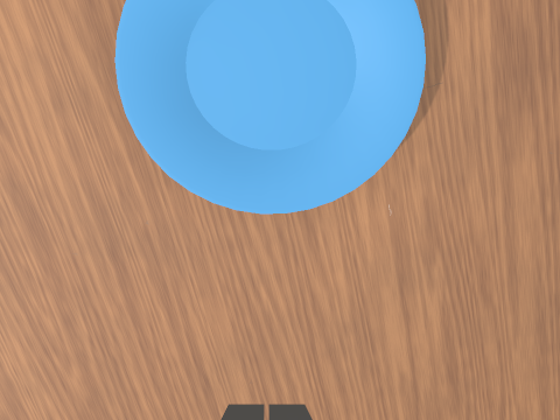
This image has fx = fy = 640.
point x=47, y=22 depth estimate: 0.38 m
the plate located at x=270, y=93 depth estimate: 0.40 m
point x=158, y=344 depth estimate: 0.48 m
